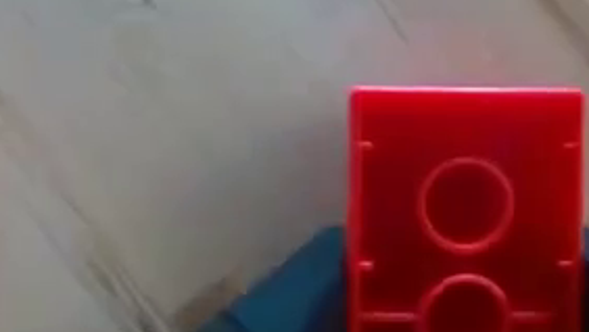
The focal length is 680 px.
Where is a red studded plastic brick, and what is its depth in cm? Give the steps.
Location: (466, 207)
Opposite edges: (351, 299), (579, 299)
Size in pixels = 579 - 351 = 228 px
True size ≈ 3.0 cm
Distance = focal length * true size / size in pixels = 680 * 3.0 / 228 = 8.9 cm
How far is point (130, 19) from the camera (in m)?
0.112
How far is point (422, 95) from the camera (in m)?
0.091
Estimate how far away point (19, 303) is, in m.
0.111
